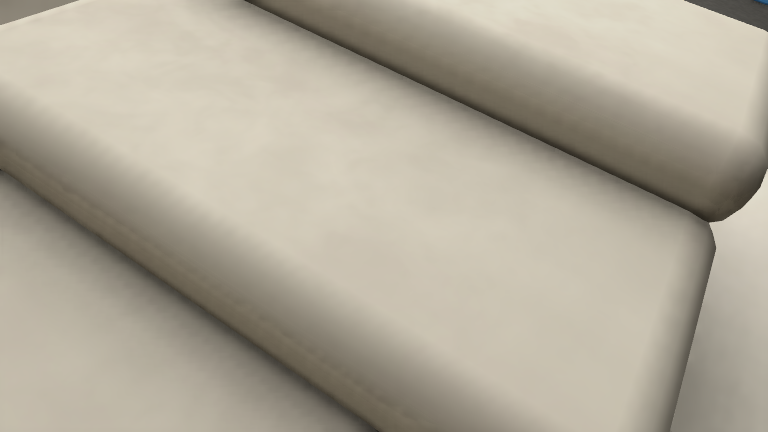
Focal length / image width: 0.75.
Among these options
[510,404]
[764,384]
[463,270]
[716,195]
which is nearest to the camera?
[510,404]

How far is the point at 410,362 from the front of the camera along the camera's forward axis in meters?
0.262

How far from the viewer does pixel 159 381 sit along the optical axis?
285 millimetres

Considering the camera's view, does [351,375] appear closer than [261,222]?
Yes

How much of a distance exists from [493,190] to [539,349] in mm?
112

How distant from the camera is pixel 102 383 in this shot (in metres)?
0.279

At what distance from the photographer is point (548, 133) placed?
0.393 meters

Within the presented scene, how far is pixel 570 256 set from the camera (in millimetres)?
323

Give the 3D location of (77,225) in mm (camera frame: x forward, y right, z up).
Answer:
(346, -183, -6)

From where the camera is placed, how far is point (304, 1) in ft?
1.457

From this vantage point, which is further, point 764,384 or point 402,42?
point 764,384

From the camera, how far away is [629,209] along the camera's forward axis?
362 millimetres

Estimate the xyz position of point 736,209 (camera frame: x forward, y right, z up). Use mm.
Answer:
(366, 223, 4)

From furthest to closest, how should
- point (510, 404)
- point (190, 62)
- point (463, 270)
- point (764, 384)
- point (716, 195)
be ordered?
point (764, 384), point (190, 62), point (716, 195), point (463, 270), point (510, 404)

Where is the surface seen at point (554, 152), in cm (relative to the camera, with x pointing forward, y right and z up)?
(39.4, 11.6, 4.3)

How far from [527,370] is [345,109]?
210 mm

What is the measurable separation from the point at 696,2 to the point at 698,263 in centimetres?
612.2

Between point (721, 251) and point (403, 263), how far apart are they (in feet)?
1.542

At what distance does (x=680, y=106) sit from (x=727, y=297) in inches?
11.46

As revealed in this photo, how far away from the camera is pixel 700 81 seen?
1.293ft

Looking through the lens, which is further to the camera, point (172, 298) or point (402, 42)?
point (402, 42)

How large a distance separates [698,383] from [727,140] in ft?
0.780

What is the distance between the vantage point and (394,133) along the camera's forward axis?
37.9 centimetres
